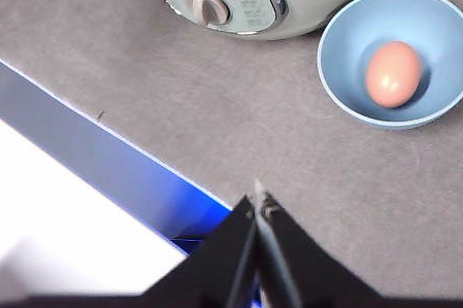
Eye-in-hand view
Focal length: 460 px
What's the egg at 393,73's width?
about 0.043 metres
